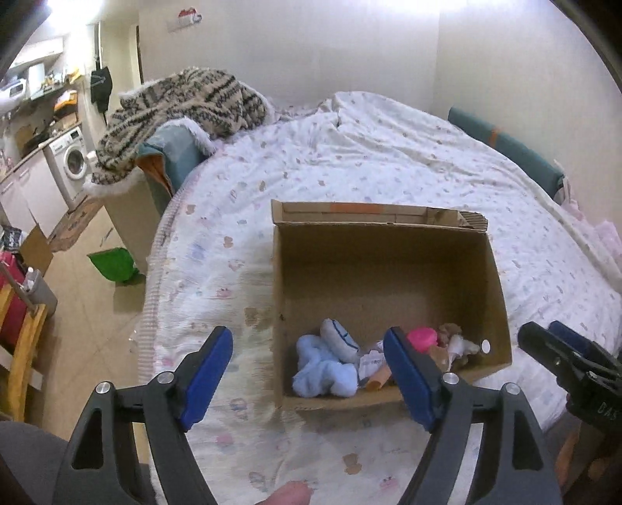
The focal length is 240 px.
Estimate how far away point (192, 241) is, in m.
0.374
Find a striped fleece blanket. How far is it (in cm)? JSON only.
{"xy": [175, 113], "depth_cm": 47.1}
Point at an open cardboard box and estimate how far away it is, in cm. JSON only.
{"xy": [389, 249], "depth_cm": 30.5}
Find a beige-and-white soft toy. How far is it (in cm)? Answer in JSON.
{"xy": [457, 344], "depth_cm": 26.2}
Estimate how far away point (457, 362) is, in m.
0.280
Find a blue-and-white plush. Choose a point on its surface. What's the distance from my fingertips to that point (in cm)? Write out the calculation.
Where the fingertips would meet: at (307, 326), depth ≈ 13.1 cm
Blue-and-white plush: at (340, 338), depth ≈ 26.3 cm
Forward = object depth − fingertip depth = 26.3 − 13.1 = 13.2 cm
Right of the fingertips ≈ 3.8 cm
Down from the fingertips ≈ 5.0 cm
Total distance = √(forward² + right² + down²) = √(13.2² + 3.8² + 5.0²) = 14.6 cm
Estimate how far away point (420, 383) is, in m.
0.072
